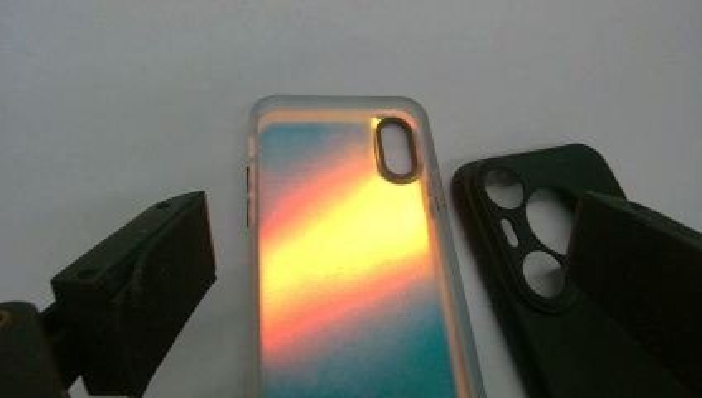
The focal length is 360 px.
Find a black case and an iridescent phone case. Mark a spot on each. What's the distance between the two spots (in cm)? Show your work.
Black case: pixel (535, 244), depth: about 13.7 cm
Iridescent phone case: pixel (356, 256), depth: about 13.5 cm
Offset across the image: about 6.9 cm
Depth offset = 13.7 - 13.5 = 0.2 cm
Straight-line distance = sqrt(offset across the image^2 + depth offset^2) = sqrt(6.9^2 + 0.2^2) = 6.9 cm
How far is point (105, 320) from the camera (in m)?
0.06
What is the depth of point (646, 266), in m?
0.07
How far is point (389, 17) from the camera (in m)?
0.19
